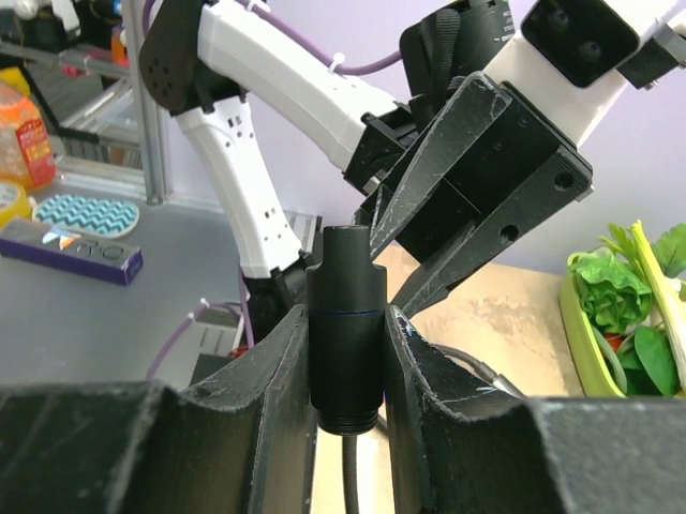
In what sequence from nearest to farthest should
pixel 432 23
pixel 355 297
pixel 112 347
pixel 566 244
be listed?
pixel 355 297
pixel 432 23
pixel 112 347
pixel 566 244

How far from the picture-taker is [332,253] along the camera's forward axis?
12.2cm

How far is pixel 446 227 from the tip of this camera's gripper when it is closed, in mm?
102

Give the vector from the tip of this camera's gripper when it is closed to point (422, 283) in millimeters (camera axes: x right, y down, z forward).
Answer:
(33, -9, 41)

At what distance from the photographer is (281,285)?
0.49 meters

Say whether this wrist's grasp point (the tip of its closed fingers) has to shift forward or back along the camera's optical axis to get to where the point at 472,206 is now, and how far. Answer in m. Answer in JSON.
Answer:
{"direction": "forward", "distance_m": 0.067}

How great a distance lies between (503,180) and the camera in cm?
20.4

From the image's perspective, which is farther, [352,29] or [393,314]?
[352,29]

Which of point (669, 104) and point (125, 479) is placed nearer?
point (125, 479)

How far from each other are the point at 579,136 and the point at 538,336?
1.958 ft

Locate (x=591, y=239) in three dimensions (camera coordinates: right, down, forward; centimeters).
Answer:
(47.7, -4.9, 83.4)

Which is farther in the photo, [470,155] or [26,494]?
[470,155]

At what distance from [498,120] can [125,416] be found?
19.8 centimetres

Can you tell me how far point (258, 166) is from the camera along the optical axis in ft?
1.52

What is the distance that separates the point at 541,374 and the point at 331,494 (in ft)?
1.25

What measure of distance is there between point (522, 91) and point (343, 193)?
1.989 feet

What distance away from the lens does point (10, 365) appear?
0.49 m

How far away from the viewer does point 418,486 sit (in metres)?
0.07

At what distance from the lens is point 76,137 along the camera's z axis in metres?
0.96

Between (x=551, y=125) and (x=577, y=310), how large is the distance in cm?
59.0

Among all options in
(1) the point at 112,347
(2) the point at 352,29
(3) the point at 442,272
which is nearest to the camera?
(3) the point at 442,272

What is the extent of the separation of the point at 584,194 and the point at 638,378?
20.86 inches

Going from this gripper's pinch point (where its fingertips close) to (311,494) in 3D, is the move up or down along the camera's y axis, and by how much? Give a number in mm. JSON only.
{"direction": "down", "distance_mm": 241}

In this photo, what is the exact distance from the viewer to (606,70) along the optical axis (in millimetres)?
169

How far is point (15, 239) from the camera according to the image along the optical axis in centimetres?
58.2

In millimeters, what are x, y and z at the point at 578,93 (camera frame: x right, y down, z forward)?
(101, -76, 186)

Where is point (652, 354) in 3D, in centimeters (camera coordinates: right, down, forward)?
(42.2, 12.8, 58.5)
